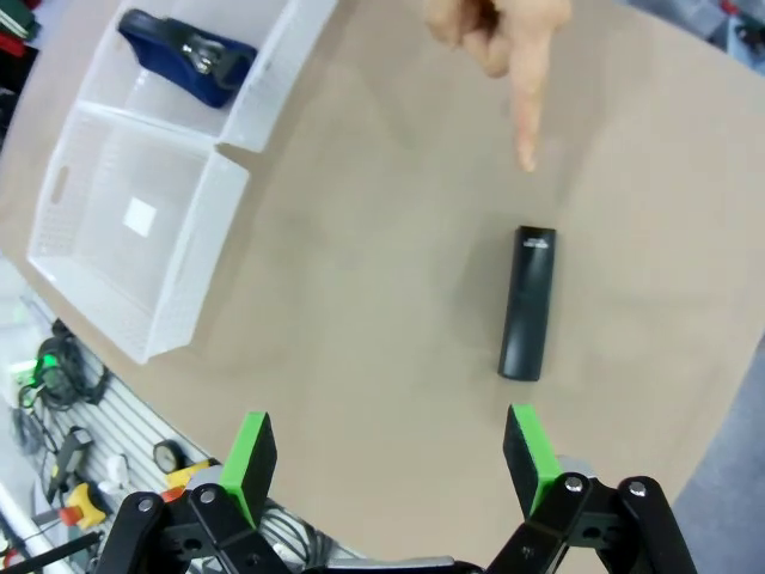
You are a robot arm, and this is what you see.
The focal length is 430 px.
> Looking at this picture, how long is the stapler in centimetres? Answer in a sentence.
The estimated length of the stapler is 11.2 cm.
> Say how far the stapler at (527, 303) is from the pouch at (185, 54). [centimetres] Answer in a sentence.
The estimated distance from the pouch to the stapler is 36.8 cm.
